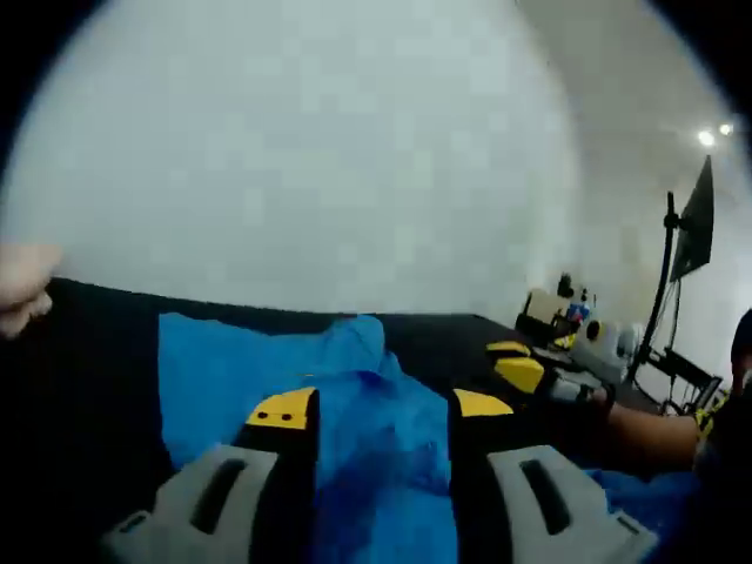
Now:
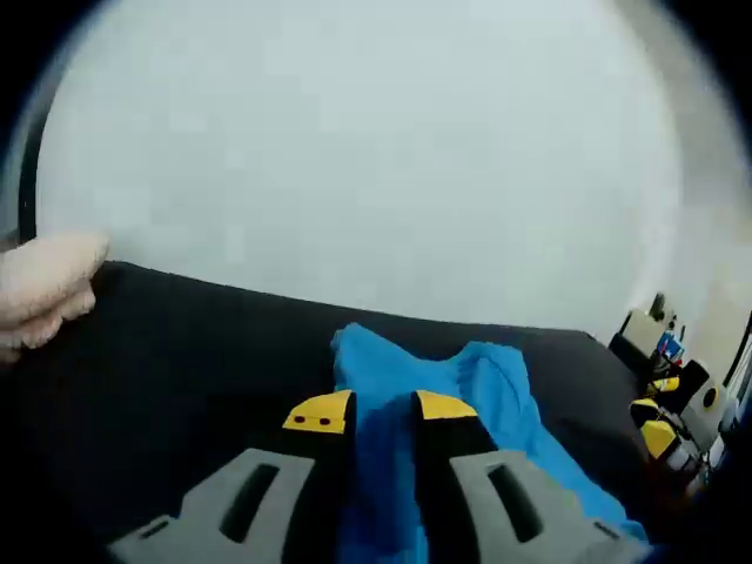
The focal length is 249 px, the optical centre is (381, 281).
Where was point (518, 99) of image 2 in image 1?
[377, 124]
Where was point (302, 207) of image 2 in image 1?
[204, 229]
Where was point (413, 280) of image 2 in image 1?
[293, 282]
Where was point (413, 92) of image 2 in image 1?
[286, 131]
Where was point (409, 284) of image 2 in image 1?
[291, 286]
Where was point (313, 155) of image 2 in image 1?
[211, 188]
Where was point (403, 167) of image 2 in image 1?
[277, 192]
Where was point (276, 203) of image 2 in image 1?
[185, 227]
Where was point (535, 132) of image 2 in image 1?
[392, 149]
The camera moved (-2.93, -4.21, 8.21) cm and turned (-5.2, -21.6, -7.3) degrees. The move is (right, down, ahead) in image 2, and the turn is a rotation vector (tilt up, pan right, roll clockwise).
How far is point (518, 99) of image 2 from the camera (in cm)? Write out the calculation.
Same point in image 1: (377, 124)
Lens distortion: too large to triangulate
Depth by eye ~ 24.2 cm
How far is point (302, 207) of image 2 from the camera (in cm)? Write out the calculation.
Same point in image 1: (204, 229)
Lens distortion: too large to triangulate
Depth by eye ~ 25.2 cm
